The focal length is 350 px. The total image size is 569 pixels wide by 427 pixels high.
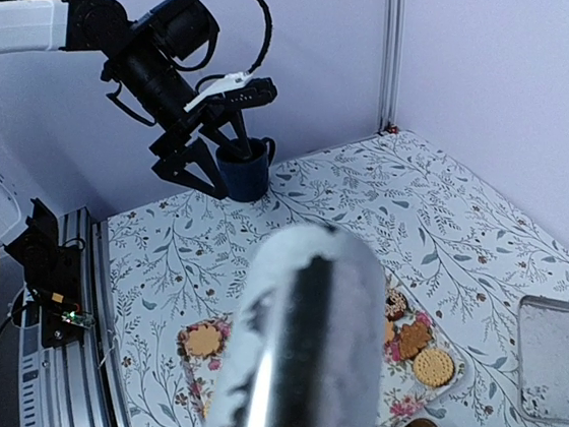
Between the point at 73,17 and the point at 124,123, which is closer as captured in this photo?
the point at 73,17

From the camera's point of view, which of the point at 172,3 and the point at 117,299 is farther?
the point at 117,299

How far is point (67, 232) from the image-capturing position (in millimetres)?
575

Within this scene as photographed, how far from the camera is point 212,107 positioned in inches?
14.62

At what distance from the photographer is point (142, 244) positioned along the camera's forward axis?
1.773 ft

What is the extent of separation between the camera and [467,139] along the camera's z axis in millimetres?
634

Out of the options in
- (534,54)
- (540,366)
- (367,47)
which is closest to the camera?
(540,366)

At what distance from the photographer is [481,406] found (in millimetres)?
306

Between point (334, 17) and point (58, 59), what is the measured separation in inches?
20.93

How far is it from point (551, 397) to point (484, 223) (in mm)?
319

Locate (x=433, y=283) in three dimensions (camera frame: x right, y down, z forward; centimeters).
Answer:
(20.9, 9.7, 44.8)

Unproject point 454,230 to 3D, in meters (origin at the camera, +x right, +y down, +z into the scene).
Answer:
(0.280, 0.027, 0.523)

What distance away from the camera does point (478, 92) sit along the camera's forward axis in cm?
56.4

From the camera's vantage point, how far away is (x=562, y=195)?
461 millimetres

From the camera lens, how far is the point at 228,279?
479 millimetres

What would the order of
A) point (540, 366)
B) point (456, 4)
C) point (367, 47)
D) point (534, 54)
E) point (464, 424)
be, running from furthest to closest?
point (367, 47), point (456, 4), point (534, 54), point (540, 366), point (464, 424)

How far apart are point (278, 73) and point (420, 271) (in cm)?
45.8

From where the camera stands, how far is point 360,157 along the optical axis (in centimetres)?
70.5

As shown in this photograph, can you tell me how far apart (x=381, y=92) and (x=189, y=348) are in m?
0.706

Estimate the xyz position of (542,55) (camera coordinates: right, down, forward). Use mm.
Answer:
(414, -258, 411)

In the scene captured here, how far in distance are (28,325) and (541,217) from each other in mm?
887

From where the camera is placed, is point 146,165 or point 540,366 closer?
point 540,366

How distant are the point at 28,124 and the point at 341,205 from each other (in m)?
0.587
